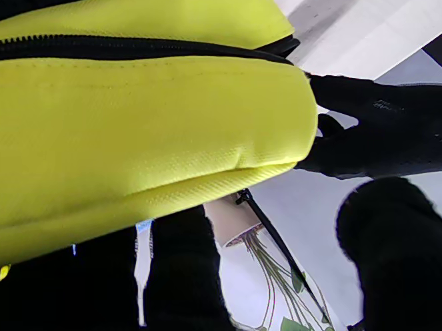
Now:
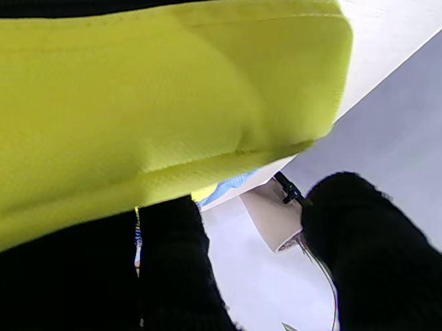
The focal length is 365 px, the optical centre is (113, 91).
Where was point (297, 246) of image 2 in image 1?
[242, 244]
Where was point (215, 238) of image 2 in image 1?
hidden
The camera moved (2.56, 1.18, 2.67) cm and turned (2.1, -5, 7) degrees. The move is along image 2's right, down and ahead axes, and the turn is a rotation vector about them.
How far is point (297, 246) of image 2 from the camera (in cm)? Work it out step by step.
In image 1: (242, 244)
Lens distortion: small
Without the rotation = (242, 244) rotated by (-2.1, 5, -7) degrees = (301, 246)
Disparity in x = 301 - 297 = 4 px, too small to triangulate
Depth ≈ 79.4 cm
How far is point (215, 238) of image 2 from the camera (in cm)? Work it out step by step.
In image 1: hidden, so can't triangulate
Depth ≈ 75.3 cm
